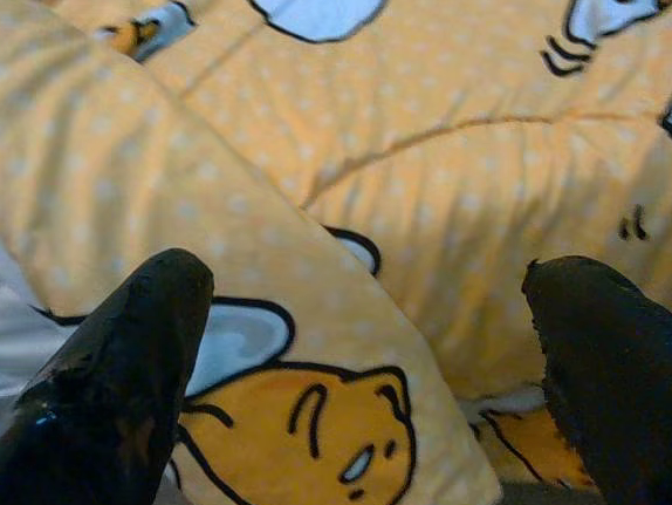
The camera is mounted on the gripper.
[request] I'd like the distance from the camera to the point at 477,115. No need to be exact. Use a full sentence.
[reply] From the viewpoint of this photo, the point at 477,115 is 31cm away.
[request] Is it the case that the point at 95,245 lies farther from the camera than the point at 550,6? True or false?
[reply] False.
[request] From where this photo was taken, how far away is the point at 617,171? No need to be exact. Use a full sentence.
[reply] The z-distance from the camera to the point at 617,171 is 28cm.
[request] What distance is the point at 267,218 from the camera at? No need to be exact. Use a full sentence.
[reply] Along the camera's viewing axis, the point at 267,218 is 28cm out.
[request] Of the point at 282,0 and the point at 245,86, which is a longer way from the camera? Use a full sentence.
[reply] Measured from the camera, the farther of the point at 282,0 and the point at 245,86 is the point at 282,0.
[request] Using depth, how far is the point at 477,115 from the point at 282,0? No need to be exact. Use a full sentence.
[reply] The point at 477,115 and the point at 282,0 are 22cm apart.
